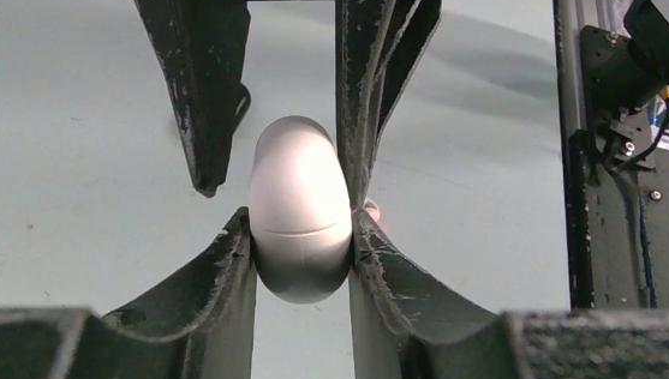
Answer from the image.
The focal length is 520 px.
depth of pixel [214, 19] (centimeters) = 16.3
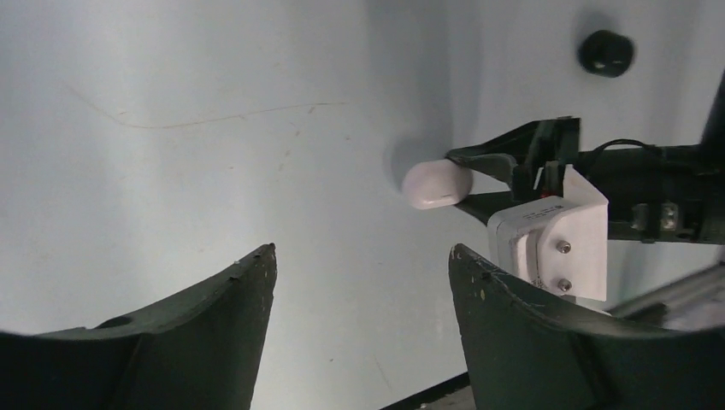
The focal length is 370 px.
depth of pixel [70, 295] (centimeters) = 22.8
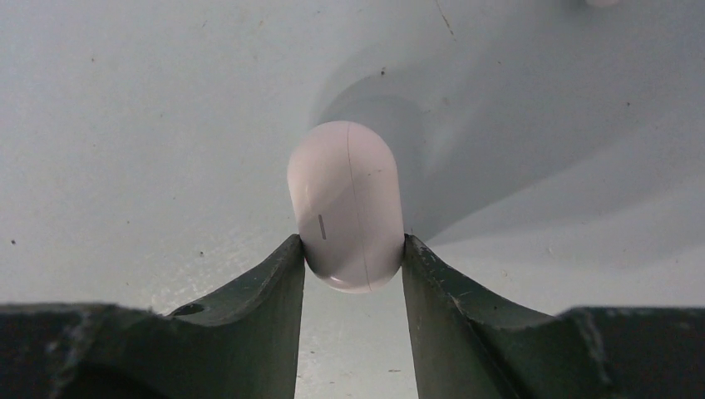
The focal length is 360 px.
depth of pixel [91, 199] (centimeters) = 16.3
